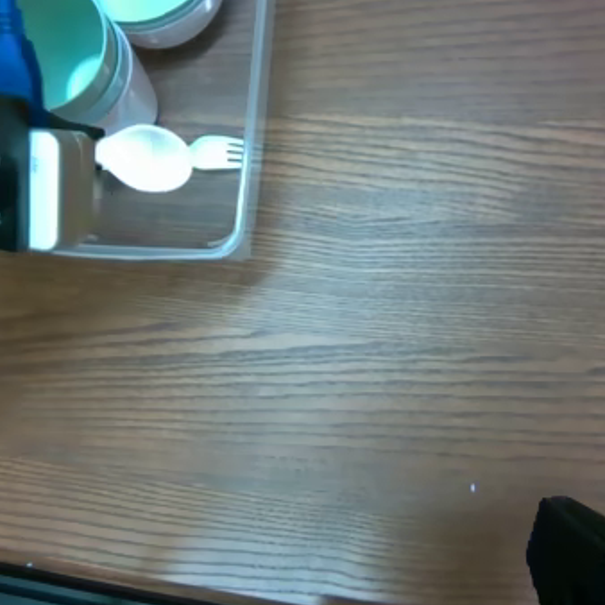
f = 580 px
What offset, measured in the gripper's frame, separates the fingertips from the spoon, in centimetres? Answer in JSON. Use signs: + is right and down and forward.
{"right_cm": -5, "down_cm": -2, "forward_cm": 24}
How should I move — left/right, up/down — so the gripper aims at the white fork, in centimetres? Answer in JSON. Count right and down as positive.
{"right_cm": -2, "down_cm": -1}
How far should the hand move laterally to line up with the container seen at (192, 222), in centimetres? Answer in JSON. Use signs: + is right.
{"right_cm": -4}
